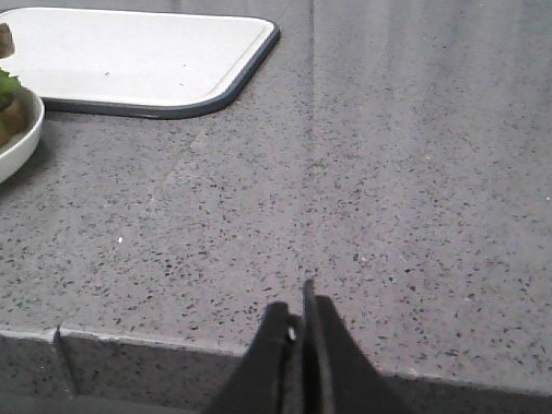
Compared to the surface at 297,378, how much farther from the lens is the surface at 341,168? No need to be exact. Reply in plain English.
With the surface at 297,378 set to zero depth, the surface at 341,168 sits at 9 inches.
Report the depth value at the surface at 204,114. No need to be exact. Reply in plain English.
The distance between the lens and the surface at 204,114 is 15 inches.
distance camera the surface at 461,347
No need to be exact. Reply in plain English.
Seen from the camera, the surface at 461,347 lies at a depth of 8 inches.
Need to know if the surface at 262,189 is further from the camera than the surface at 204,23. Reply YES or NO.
NO
